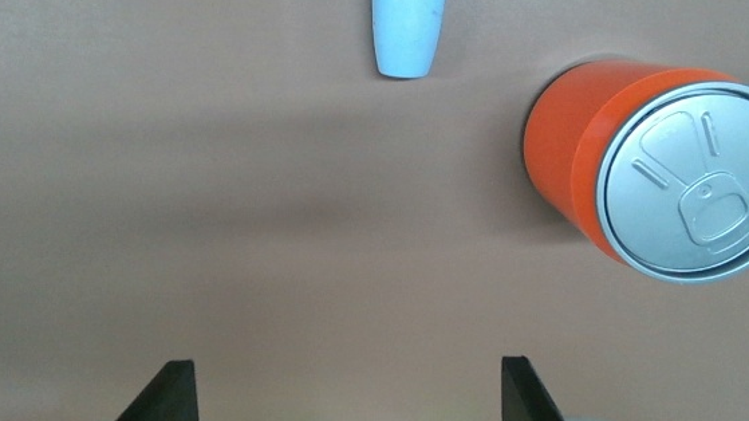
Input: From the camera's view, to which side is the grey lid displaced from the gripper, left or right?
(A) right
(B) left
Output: (A)
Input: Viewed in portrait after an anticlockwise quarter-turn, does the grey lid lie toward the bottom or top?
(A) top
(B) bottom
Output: (A)
